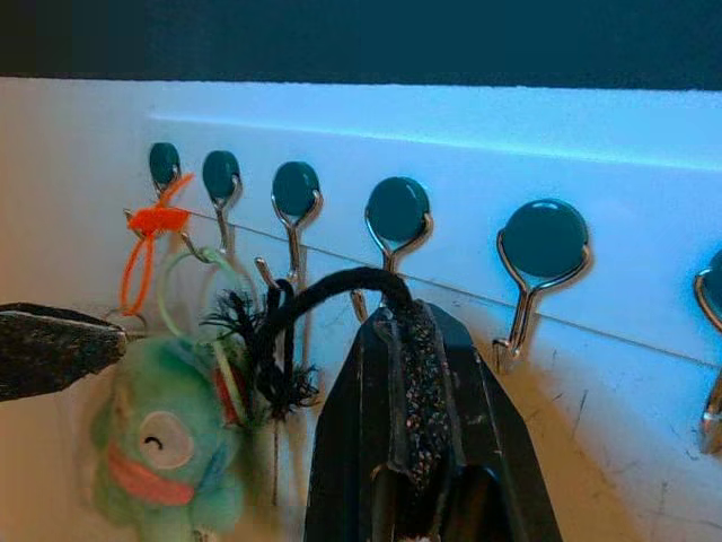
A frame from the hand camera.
[request] Point to the teal plush toy.
[reply] (168, 447)
[request] So which is further, point (265, 505) or point (657, 343)?
[reply] point (265, 505)
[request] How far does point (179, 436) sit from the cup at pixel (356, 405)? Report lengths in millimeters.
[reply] not found
